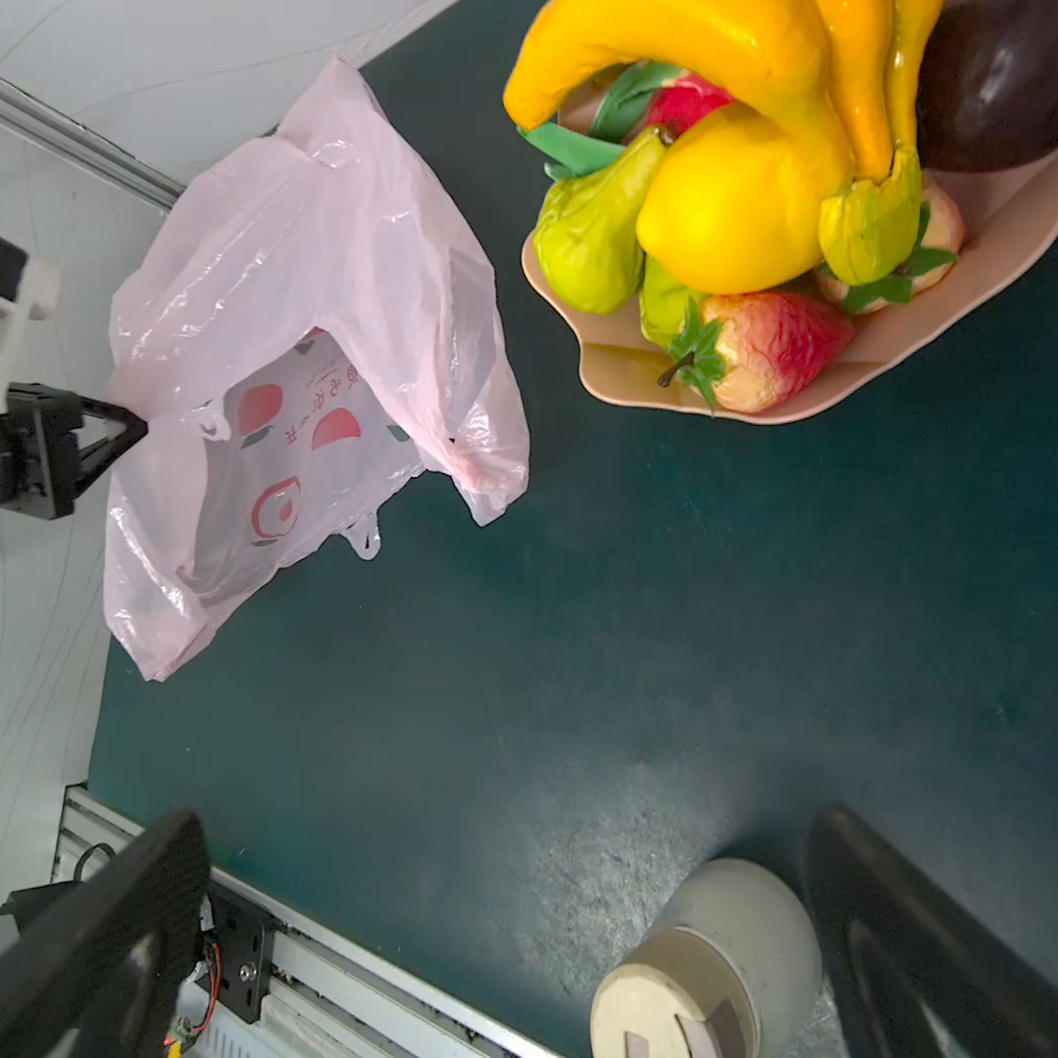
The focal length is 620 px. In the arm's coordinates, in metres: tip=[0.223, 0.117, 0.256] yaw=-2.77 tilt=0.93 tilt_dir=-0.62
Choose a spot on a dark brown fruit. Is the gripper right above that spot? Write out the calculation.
Dark brown fruit: pixel (1020, 47)
Going straight down, the gripper lands at: (805, 749)
Gap right in the image ~ 0.107 m
Gap up in the image ~ 0.214 m
Image right, in the arm's axes = (cos(yaw), sin(yaw)) = (cos(-2.77), sin(-2.77)) = (-0.932, -0.363)
Image up, in the arm's axes = (-sin(yaw), cos(yaw)) = (0.363, -0.932)
Move = gap right * image right + gap up * image up = 0.107 * (-0.932, -0.363) + 0.214 * (0.363, -0.932) = (-0.022, -0.238) m
Target = tip + move = (0.223, 0.117) + (-0.022, -0.238) = (0.201, -0.121) m
Distance to move = sqrt((-0.022)**2 + (-0.238)**2) = 0.239 m
Lined up (within 0.02 m)? 0.239 >= 0.02, so no
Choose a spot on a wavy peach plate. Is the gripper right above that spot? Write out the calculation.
Wavy peach plate: pixel (1014, 204)
Going straight down, the gripper lands at: (805, 749)
Gap right in the image ~ 0.105 m
Gap up in the image ~ 0.193 m
Image right, in the arm's axes = (cos(yaw), sin(yaw)) = (cos(-2.77), sin(-2.77)) = (-0.932, -0.363)
Image up, in the arm's axes = (-sin(yaw), cos(yaw)) = (0.363, -0.932)
Move = gap right * image right + gap up * image up = 0.105 * (-0.932, -0.363) + 0.193 * (0.363, -0.932) = (-0.028, -0.218) m
Target = tip + move = (0.223, 0.117) + (-0.028, -0.218) = (0.195, -0.101) m
Distance to move = sqrt((-0.028)**2 + (-0.218)**2) = 0.220 m
Lined up (within 0.02 m)? 0.220 >= 0.02, so no
